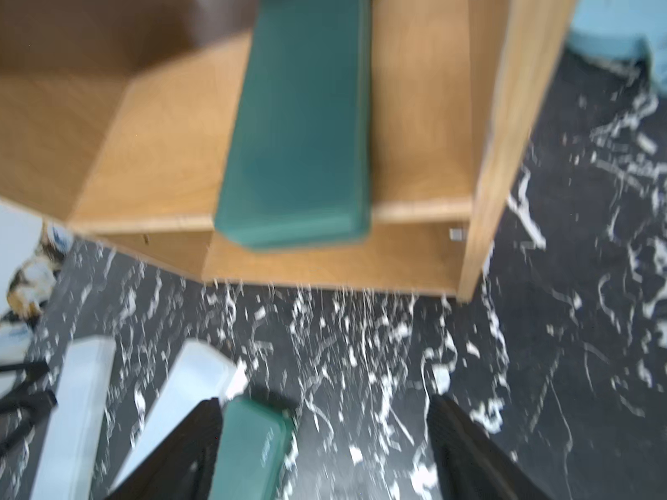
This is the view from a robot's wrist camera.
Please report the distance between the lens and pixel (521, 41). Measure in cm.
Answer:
Around 6.5 cm
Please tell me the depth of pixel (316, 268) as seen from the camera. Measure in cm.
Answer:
Around 31.4 cm
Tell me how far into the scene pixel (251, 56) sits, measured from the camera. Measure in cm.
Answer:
Around 16.9 cm
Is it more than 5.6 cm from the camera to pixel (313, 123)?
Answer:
Yep
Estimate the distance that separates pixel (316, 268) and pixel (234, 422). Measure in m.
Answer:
Around 0.168 m
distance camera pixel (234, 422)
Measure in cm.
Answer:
Around 27.9 cm
